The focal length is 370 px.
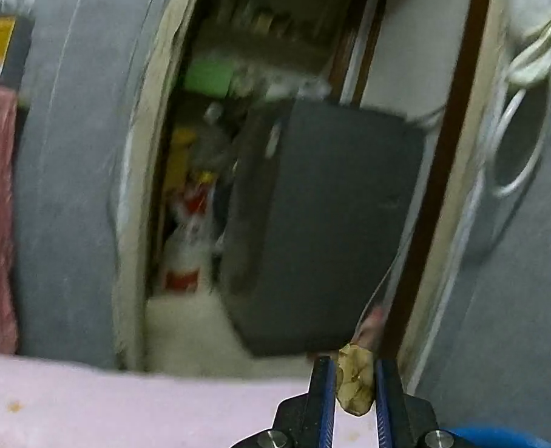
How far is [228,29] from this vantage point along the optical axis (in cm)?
174.2

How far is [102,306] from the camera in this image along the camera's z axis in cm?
66.0

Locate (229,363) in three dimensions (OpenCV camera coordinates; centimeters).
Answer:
(-16.6, 45.3, 116.9)

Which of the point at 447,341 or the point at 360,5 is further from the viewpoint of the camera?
the point at 360,5

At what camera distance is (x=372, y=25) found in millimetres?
1734

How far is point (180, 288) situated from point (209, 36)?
4.031 ft

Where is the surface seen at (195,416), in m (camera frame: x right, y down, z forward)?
(-0.070, 0.148, 0.265)

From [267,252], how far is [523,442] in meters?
0.86

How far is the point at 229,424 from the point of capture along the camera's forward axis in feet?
0.85

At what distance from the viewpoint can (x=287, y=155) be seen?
1.05 meters

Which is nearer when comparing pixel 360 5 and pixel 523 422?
pixel 523 422

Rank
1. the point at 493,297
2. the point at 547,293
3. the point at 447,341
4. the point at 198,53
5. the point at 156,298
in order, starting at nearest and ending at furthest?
the point at 547,293
the point at 493,297
the point at 447,341
the point at 156,298
the point at 198,53

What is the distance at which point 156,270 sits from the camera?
157.2cm

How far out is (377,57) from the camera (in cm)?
168.3

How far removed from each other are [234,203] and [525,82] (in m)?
1.12

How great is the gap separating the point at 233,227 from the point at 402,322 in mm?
771

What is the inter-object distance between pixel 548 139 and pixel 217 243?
4.413 ft

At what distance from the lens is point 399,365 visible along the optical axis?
0.93m

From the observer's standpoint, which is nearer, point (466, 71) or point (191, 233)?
point (466, 71)

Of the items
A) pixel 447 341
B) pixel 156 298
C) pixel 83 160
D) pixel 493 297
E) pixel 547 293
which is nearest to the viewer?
pixel 83 160

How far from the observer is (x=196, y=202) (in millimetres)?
1577

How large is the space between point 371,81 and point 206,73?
2.603 ft

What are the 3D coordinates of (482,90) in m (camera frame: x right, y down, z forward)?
(0.476, -0.342, 0.760)
